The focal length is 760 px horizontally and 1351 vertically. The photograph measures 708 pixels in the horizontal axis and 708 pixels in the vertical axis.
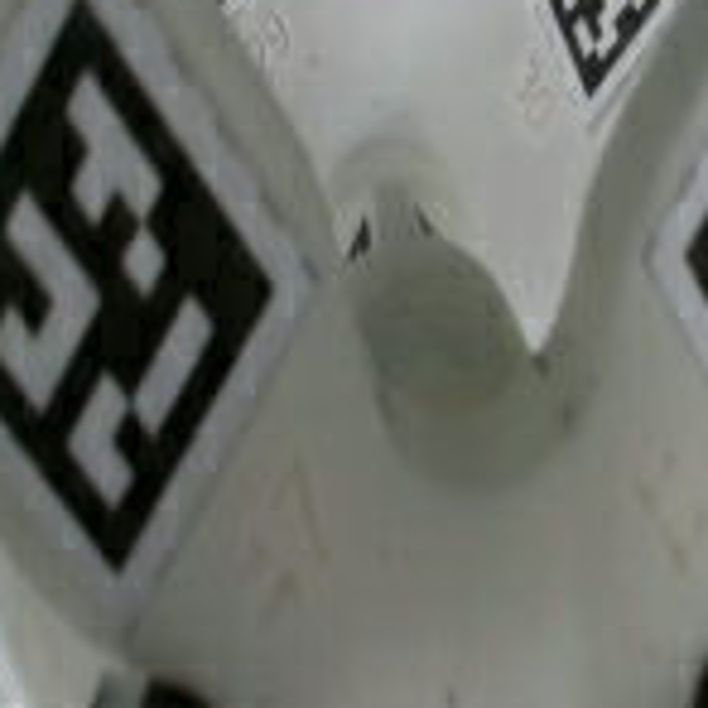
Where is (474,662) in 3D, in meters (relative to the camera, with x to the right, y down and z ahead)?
(0.011, 0.016, 0.071)

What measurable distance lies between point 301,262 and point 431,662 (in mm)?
25

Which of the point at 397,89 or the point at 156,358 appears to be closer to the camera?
the point at 156,358

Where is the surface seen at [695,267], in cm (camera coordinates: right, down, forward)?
(2.9, -0.4, 6.2)

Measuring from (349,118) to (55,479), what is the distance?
0.350 feet

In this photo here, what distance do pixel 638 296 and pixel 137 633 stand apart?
0.153 ft

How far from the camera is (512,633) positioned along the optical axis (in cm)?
7.1

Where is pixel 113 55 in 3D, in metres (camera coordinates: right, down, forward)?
(-0.018, -0.013, 0.058)

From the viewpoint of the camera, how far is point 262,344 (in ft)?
0.21

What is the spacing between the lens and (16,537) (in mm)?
66

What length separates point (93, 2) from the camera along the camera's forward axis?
57mm

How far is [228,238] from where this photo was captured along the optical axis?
62mm

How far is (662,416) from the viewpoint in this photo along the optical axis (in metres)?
0.07

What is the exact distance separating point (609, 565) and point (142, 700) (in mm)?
45

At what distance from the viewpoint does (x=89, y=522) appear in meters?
0.07

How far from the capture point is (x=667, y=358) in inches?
2.54

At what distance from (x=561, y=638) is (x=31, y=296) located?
0.05 meters

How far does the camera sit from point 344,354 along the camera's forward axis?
66 mm

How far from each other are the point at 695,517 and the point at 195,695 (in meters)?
0.05

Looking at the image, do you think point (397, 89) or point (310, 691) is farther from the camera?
point (397, 89)

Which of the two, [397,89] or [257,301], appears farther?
[397,89]
